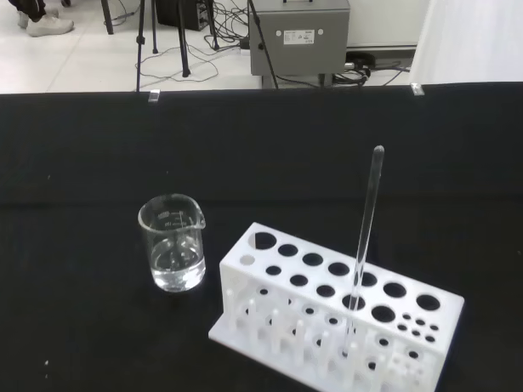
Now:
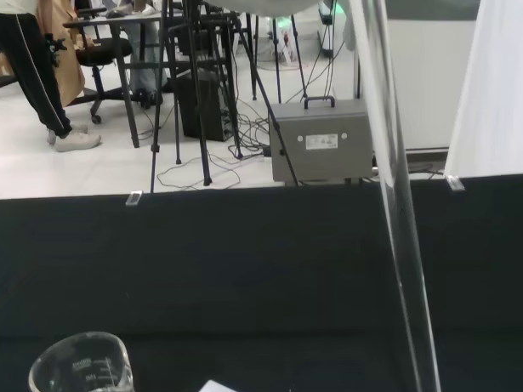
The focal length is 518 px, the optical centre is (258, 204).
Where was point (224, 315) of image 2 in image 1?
[243, 189]
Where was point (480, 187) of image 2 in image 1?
[437, 94]
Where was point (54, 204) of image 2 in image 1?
[87, 99]
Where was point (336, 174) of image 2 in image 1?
[311, 70]
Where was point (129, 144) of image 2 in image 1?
[103, 30]
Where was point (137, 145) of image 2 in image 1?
[111, 32]
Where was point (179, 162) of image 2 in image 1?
[155, 52]
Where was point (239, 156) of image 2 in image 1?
[215, 48]
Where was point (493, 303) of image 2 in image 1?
[434, 181]
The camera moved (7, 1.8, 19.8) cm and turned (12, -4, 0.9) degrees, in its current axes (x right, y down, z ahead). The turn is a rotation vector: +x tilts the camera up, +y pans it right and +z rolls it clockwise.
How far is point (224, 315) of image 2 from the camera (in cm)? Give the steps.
Match in image 1: (243, 189)
Lens distortion: small
With the camera's turn undone = (243, 189) rotated by (-12, 4, -0.9) degrees = (280, 299)
Shift in x = 280 - 224 = 56 px
Pixels from centre = 280 - 258 = 22 px
Depth = (focal length × move right - pixels from centre × move ahead) / shift = (518 × 7 - 22 × 19.8) / 56 = (3626 - 435.6) / 56 = 3190.4 / 56 = 57.0 cm
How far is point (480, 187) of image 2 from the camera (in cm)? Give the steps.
Match in image 1: (437, 94)
Lens distortion: small
With the camera's turn undone = (437, 94) rotated by (-12, 4, -0.9) degrees = (473, 200)
Shift in y = 200 - 187 = 13 px
Pixels from centre = 200 - 204 = -4 px
Depth = (focal length × move down - pixels from centre × move ahead) / shift = (518 × 1.8 - (-4) × 19.8) / 13 = (932.4 - (-79.2)) / 13 = 1011.6 / 13 = 77.8 cm
